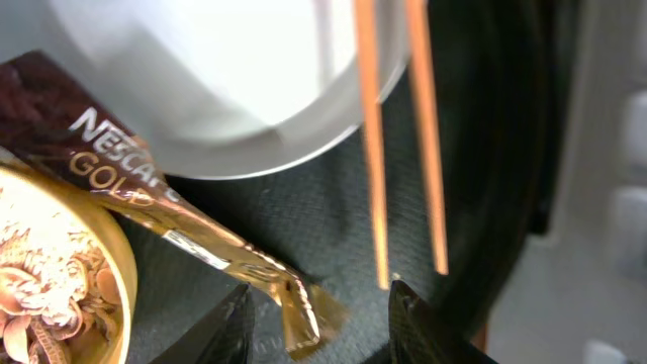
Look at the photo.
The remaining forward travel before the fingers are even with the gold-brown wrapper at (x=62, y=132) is 0.04 meters.
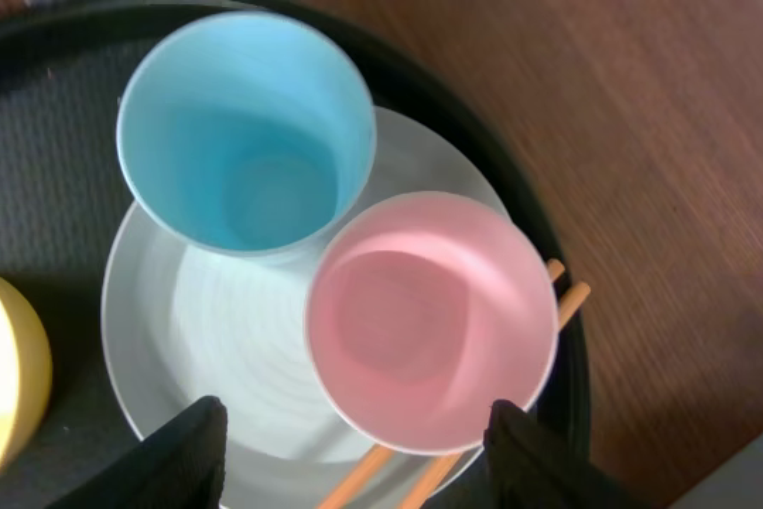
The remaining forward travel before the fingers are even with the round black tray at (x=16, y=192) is 0.13 meters.
